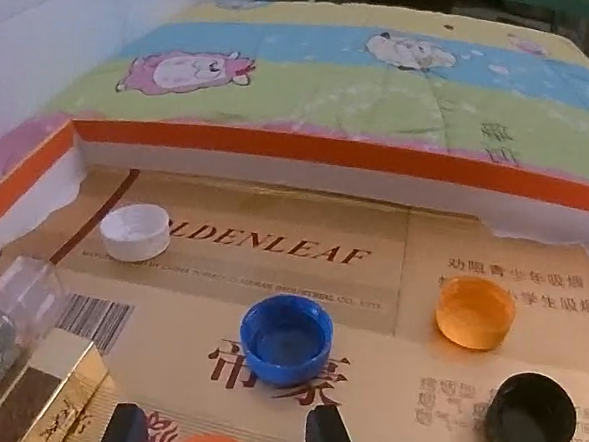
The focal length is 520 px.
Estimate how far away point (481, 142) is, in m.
0.291
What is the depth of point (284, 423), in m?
0.160
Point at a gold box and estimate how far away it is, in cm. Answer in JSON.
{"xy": [38, 408], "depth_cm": 15.1}
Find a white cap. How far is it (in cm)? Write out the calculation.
Location: (135, 231)
Endpoints: (100, 232), (169, 232)
Apparent size = 169 - 100 = 69 px
Actual size ≈ 3.1 cm
Distance from the camera = focal length · actual size / apparent size = 520 · 3.1 / 69 = 23.4 cm
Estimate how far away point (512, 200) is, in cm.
21.3
